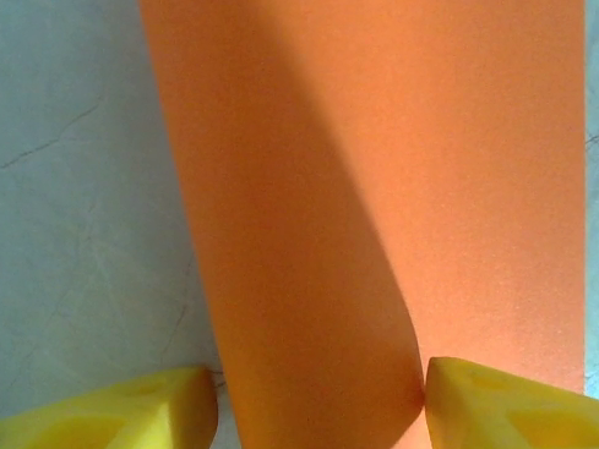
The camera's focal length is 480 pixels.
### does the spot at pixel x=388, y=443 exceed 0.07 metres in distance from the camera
Yes.

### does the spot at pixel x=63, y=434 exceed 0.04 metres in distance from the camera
Yes.

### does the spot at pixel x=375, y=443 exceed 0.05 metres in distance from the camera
Yes.

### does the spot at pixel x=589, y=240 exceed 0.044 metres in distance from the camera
Yes.

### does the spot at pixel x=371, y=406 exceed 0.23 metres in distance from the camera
No.

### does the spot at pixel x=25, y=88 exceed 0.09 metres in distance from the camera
No.

